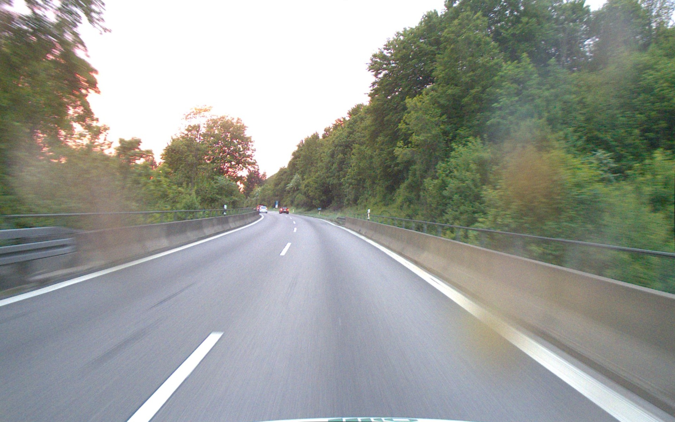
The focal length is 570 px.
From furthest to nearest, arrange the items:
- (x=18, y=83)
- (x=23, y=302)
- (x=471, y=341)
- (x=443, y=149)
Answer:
1. (x=443, y=149)
2. (x=18, y=83)
3. (x=23, y=302)
4. (x=471, y=341)

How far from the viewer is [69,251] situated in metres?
12.4

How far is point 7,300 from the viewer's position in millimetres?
9225

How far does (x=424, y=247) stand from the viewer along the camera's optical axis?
16696mm

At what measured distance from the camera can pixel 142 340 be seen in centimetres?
658

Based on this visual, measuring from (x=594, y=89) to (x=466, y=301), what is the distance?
4670 centimetres

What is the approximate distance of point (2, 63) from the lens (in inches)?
630

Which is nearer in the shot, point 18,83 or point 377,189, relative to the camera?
point 18,83

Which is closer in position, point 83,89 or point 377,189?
point 83,89

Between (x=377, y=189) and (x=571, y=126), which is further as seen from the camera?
(x=377, y=189)

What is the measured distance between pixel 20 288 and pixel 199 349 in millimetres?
5625

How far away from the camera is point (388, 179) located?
67943mm

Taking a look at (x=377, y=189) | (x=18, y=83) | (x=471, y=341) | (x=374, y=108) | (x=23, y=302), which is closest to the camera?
(x=471, y=341)

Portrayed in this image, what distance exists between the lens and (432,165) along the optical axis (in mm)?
47156

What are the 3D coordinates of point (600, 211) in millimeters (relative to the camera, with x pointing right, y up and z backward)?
(10389, -157, -22871)

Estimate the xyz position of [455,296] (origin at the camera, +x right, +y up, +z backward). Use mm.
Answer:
(1986, -1504, -10040)

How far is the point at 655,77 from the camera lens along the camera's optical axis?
137 ft

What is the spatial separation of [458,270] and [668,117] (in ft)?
123

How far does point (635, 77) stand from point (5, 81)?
44050 mm

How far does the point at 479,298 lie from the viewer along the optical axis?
9.89m

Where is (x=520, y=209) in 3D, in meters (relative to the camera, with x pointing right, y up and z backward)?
(7.31, -0.06, -23.34)

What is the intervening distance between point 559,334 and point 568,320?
19cm

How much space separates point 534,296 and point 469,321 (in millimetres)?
985
